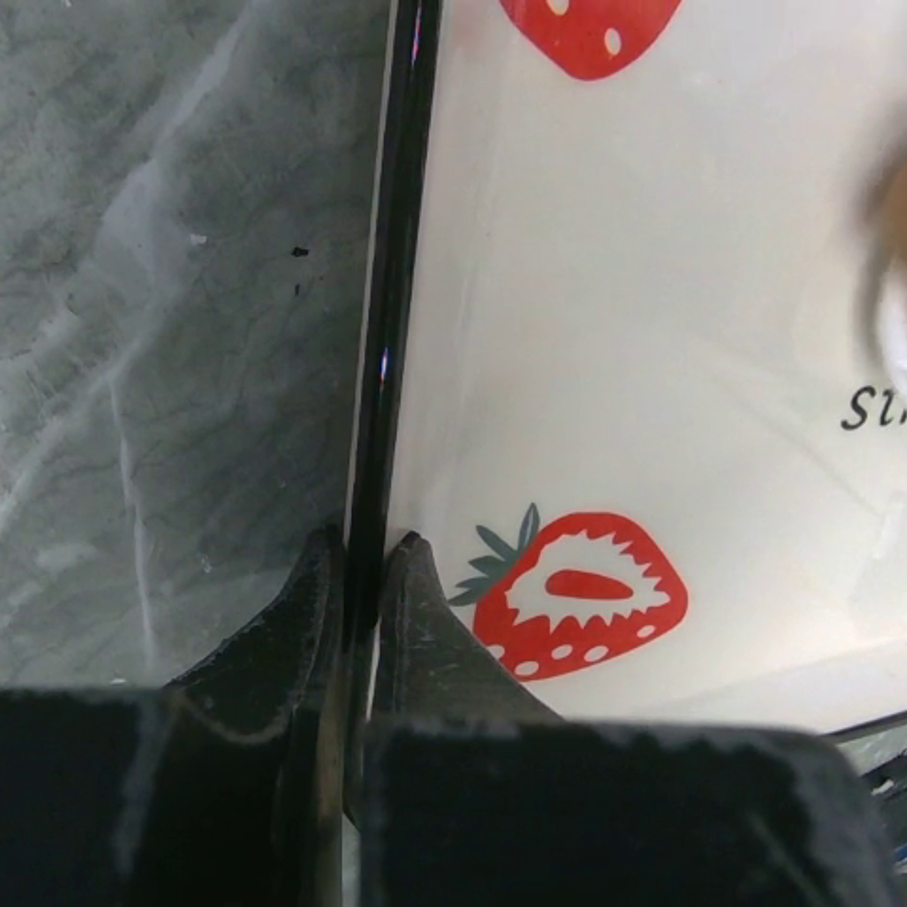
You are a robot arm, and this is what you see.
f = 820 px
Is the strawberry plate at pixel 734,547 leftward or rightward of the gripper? right
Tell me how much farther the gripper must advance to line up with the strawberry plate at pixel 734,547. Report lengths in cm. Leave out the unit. 2.5
